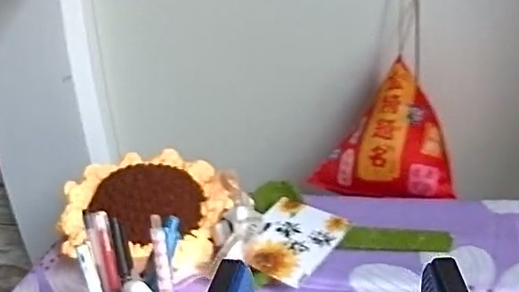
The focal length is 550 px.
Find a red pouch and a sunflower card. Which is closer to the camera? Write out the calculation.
Red pouch: pixel (396, 155), depth ≈ 70.3 cm
Sunflower card: pixel (297, 236), depth ≈ 55.2 cm
Depths: 55.2 < 70.3
Closer to the camera: sunflower card
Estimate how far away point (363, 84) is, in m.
0.828
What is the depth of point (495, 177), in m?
0.866
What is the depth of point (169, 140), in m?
0.910
